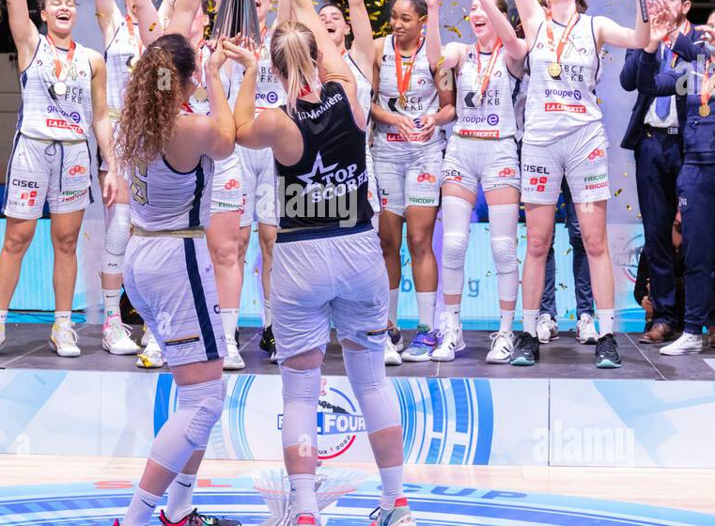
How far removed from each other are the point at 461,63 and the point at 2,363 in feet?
8.77

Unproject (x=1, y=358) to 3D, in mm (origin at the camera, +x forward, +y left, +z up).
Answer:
(6020, 1716, -460)

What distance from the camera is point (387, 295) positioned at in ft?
13.5

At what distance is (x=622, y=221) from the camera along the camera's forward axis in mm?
9097

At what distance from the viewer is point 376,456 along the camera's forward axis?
433 cm

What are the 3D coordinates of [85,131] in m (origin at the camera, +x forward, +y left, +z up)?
(6.23, 1.35, 0.65)

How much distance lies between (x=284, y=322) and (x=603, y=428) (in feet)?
6.49

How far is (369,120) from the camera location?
6.31 meters

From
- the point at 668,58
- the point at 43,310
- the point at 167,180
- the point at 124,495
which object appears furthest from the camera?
the point at 43,310

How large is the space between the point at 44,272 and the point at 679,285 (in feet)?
14.3

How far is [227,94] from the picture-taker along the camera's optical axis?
6.35 meters

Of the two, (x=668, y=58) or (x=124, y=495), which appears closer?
(x=124, y=495)

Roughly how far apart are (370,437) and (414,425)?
4.39 ft

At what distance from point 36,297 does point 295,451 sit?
5.13 m

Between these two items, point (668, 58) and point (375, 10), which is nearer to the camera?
point (668, 58)

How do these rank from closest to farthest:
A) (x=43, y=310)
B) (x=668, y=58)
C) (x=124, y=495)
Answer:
(x=124, y=495), (x=668, y=58), (x=43, y=310)

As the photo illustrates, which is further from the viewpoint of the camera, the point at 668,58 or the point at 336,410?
the point at 668,58

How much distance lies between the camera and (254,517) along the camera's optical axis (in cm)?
476

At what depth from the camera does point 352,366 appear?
169 inches

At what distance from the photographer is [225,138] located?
4.05 meters

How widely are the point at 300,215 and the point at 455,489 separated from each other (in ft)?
5.36

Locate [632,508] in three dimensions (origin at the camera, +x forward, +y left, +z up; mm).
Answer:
(4916, -1059, -946)

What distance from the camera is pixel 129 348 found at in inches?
243
